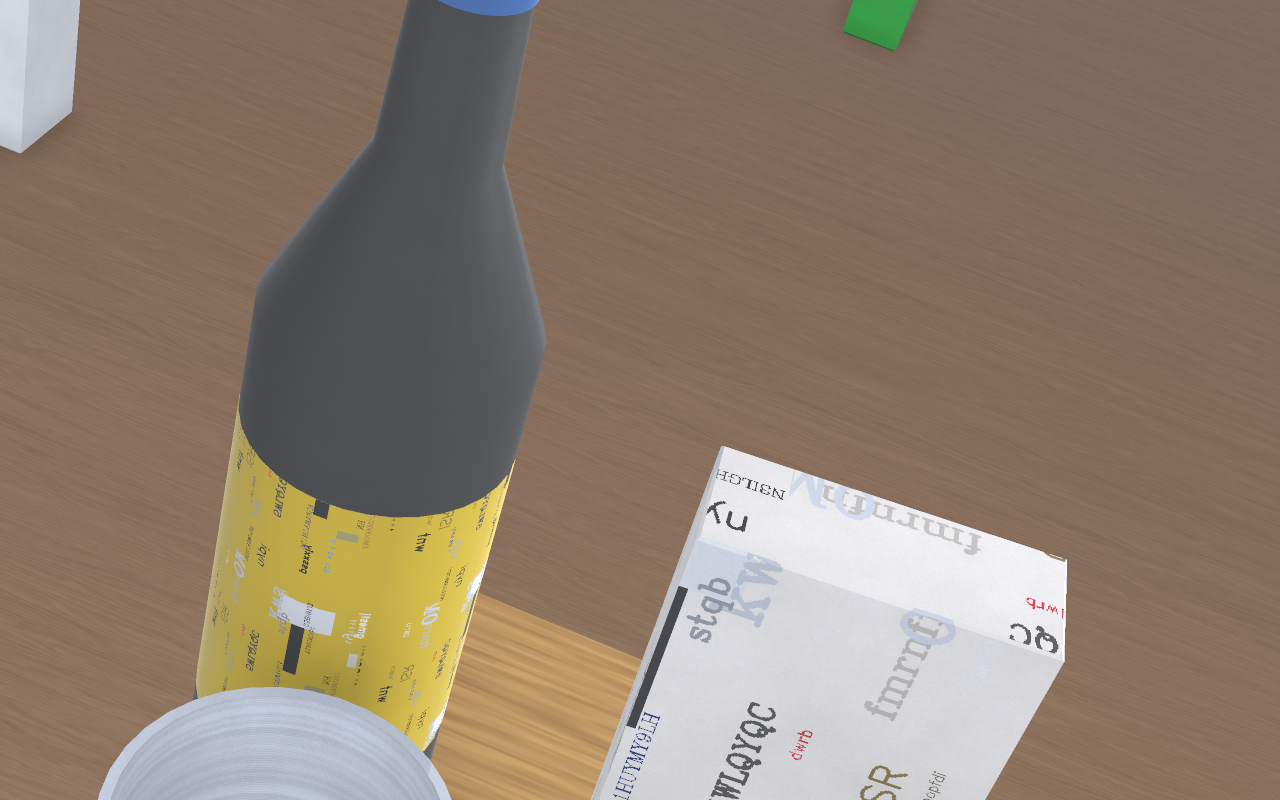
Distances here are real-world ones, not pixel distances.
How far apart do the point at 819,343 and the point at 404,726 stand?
1783mm

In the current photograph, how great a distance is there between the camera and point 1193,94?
10.182 ft

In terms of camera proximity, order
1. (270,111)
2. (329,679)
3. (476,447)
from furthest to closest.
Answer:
(270,111), (329,679), (476,447)

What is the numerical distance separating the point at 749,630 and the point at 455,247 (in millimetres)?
119

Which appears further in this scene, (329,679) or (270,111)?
(270,111)

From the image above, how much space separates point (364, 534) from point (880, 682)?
0.449ft

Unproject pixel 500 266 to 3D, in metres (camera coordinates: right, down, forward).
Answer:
(-0.034, -0.033, 0.468)

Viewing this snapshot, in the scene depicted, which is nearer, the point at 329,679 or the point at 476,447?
the point at 476,447

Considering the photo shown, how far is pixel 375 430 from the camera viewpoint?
47.0 centimetres

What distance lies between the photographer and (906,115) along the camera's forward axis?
2.803 metres

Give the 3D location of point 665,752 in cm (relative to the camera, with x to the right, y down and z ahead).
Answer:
(0.7, 9.4, 50.6)

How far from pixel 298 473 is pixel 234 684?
3.51 inches

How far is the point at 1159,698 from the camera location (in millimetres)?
1972

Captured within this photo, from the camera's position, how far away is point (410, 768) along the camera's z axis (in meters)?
0.503

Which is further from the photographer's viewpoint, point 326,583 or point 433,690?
point 433,690

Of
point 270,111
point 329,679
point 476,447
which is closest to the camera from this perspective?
point 476,447

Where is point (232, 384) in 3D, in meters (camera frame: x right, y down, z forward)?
(-0.424, -0.016, 1.984)

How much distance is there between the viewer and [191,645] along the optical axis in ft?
5.594

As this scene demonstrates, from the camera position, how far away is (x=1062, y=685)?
195.0cm

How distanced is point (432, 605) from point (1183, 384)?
206.0 cm

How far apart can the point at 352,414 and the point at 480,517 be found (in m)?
0.057

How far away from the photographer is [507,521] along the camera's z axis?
193.0cm

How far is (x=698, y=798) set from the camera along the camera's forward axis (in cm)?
51.4
